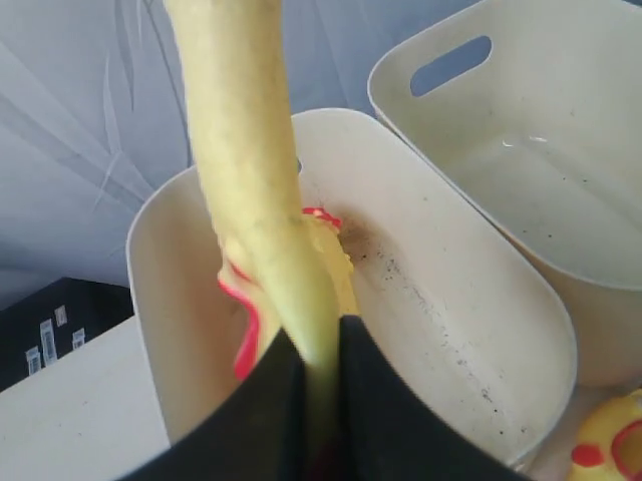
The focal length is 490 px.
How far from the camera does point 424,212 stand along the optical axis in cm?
30.9

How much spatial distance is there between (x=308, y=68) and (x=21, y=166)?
0.30 meters

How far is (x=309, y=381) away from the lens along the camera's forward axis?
0.289 feet

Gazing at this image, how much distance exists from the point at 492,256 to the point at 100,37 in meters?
0.37

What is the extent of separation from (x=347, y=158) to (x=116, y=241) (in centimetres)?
36.9

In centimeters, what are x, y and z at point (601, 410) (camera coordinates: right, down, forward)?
(15.9, 10.9, 28.1)

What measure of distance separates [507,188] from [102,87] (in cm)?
37.4

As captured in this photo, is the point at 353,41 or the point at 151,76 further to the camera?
the point at 353,41

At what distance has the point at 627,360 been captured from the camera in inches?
10.74

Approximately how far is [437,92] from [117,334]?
35.3 centimetres

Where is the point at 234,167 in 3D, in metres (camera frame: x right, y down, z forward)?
(-0.018, -0.010, 0.103)

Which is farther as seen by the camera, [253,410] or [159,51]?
[159,51]

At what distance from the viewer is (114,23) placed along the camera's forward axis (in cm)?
42.0

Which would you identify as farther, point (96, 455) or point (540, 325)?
point (96, 455)

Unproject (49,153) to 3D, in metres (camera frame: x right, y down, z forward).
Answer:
(-0.261, -0.062, 0.482)

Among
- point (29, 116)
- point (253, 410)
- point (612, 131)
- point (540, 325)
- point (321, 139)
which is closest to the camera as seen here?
point (253, 410)

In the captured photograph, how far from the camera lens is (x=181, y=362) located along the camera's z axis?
0.27 metres

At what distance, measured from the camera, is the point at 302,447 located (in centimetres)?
6.6

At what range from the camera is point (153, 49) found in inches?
17.67

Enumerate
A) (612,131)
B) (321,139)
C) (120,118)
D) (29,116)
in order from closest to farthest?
(321,139) < (612,131) < (29,116) < (120,118)

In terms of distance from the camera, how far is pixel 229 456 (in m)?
0.06

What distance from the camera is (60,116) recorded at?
45.8 cm

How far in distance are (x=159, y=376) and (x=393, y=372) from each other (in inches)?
7.24
